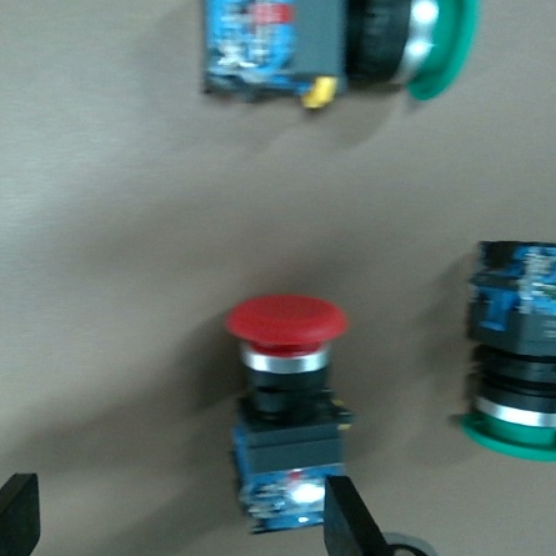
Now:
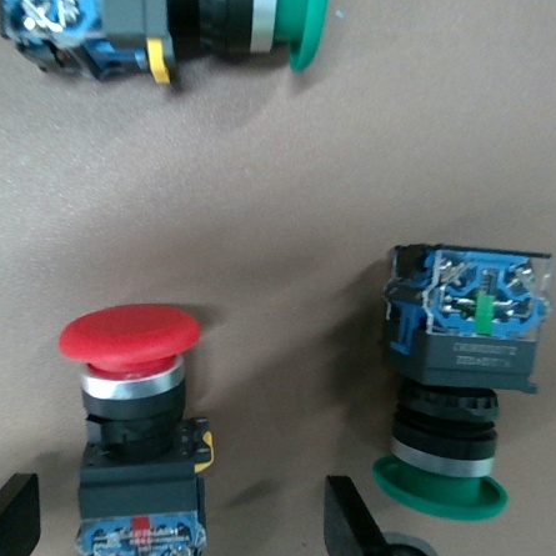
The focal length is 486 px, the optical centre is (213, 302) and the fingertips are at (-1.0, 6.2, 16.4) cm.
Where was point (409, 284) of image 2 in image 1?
[498, 273]
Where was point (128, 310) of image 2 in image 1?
[281, 299]
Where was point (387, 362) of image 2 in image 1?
[474, 337]
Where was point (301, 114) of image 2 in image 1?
[411, 131]
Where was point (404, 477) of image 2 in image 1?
[490, 427]
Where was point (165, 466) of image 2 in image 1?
[316, 428]
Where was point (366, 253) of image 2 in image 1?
[456, 247]
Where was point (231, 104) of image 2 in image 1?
[353, 123]
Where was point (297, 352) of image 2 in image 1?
[397, 330]
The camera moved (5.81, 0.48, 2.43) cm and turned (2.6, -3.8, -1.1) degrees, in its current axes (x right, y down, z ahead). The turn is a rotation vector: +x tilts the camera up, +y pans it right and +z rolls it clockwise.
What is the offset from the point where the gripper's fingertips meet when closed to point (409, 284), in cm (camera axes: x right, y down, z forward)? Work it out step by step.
Match in image 1: (498, 273)
Lens distortion: small
With the camera's turn undone = (498, 273) rotated by (-2.6, 3.8, 1.1) degrees = (543, 300)
Parallax in x = 543 − 409 = 134 px
Pixels from centre = 543 − 213 = 330 px
Depth = (focal length × move right − pixels from centre × move ahead) / parallax = (486 × 5.81 − 330 × 2.43) / 134 = (2823.66 − 801.9) / 134 = 2021.76 / 134 = 15.1 cm
Right of the camera = (x − centre x) × depth / focal length = (409 − 213) × 15.1 / 486 = 6.1 cm
Down from the camera = (y − centre y) × depth / focal length = (284 − 302) × 15.1 / 486 = -0.6 cm
Offset = (right, down, depth) − fingertips = (6.1, -0.6, 15.1) − (-1.0, 6.2, 16.4) = (7.1, -6.8, -1.3) cm
Would the fingertips close on that exact spot? no
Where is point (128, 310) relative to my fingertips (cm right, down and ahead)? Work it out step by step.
Match in image 1: (281, 299)
Lens distortion: small
With the camera's turn undone = (281, 299) rotated by (-2.6, 3.8, 1.1) degrees = (314, 323)
Parallax in x = 314 − 128 = 186 px
Pixels from centre = 314 − 213 = 101 px
Depth = (focal length × move right − pixels from centre × move ahead) / parallax = (486 × 5.81 − 101 × 2.43) / 186 = (2823.66 − 245.43) / 186 = 2578.23 / 186 = 13.9 cm
Right of the camera = (x − centre x) × depth / focal length = (128 − 213) × 13.9 / 486 = -2.4 cm
Down from the camera = (y − centre y) × depth / focal length = (310 − 302) × 13.9 / 486 = 0.2 cm
Offset = (right, down, depth) − fingertips = (-2.4, 0.2, 13.9) − (-1.0, 6.2, 16.4) = (-1.4, -6.0, -2.5) cm
Would the fingertips close on that exact spot? no
